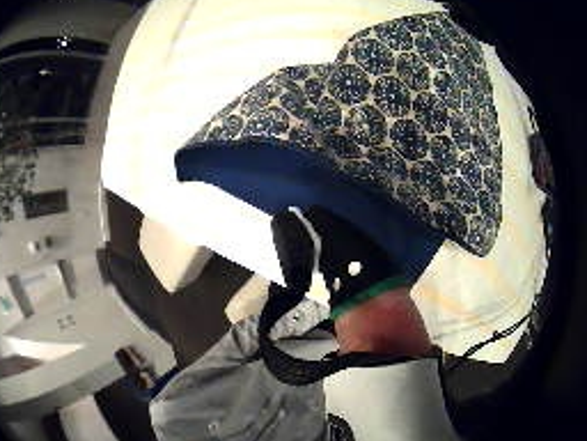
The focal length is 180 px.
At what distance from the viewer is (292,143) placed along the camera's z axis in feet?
0.333

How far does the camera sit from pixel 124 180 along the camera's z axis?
328 millimetres

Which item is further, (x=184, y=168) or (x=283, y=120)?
(x=184, y=168)

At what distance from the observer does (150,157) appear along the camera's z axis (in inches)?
10.80

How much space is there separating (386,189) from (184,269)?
899 millimetres

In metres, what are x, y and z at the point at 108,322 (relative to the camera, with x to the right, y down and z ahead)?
(-2.620, 1.530, 1.420)

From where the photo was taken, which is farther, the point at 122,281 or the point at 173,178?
the point at 122,281

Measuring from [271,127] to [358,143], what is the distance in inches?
3.26

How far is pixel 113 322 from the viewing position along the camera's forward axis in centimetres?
147.9

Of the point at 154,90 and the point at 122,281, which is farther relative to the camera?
the point at 122,281

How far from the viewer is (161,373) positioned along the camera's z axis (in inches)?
54.40

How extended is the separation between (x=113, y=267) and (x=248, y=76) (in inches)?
118.18

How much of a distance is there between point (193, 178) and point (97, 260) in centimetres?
336.3

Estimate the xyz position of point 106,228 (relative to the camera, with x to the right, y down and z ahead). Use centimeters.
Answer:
(-267.5, 8.5, 166.6)

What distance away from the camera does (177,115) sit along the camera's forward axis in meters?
0.232

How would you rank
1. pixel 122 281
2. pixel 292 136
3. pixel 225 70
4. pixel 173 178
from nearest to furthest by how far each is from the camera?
1. pixel 292 136
2. pixel 225 70
3. pixel 173 178
4. pixel 122 281

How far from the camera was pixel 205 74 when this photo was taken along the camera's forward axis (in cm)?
20.0

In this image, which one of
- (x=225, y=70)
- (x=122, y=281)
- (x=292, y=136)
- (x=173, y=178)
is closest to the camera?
(x=292, y=136)

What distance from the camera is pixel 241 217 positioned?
0.760 feet

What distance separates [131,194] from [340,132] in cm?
47.4

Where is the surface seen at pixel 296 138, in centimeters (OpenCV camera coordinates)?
(0.3, -4.9, 10.3)

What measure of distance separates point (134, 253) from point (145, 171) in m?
1.947

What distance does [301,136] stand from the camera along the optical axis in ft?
0.343
